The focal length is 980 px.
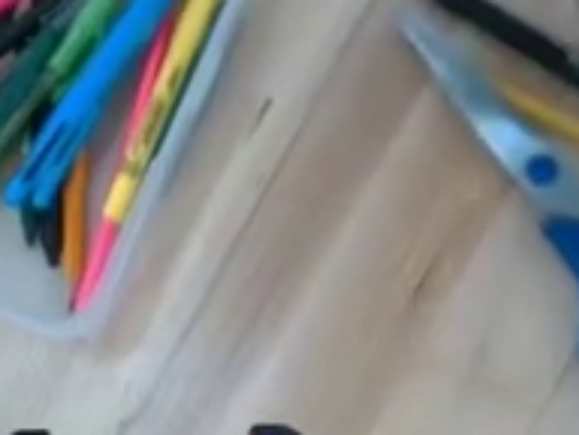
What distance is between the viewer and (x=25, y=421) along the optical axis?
0.37m

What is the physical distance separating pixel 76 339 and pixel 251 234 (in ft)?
0.26

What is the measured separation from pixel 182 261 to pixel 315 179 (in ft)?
0.19

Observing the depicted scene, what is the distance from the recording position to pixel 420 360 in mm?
356

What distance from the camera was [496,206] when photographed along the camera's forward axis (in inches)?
14.55

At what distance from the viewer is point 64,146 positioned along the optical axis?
0.37 meters

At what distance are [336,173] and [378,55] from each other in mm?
49

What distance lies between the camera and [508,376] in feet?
1.15

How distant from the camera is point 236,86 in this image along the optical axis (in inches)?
15.62

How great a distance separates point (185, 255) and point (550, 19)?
156mm

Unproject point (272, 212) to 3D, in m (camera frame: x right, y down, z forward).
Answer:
(-0.008, -0.002, 0.379)

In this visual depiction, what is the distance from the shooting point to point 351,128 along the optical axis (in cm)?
38.5

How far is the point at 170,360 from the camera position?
0.37m

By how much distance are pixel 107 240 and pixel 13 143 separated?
60mm

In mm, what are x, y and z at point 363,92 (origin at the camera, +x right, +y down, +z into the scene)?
(25, -47, 389)

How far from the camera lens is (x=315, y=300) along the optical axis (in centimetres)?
36.7

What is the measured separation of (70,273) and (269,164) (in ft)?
0.28

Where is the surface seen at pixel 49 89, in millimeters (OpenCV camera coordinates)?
(-95, -52, 385)
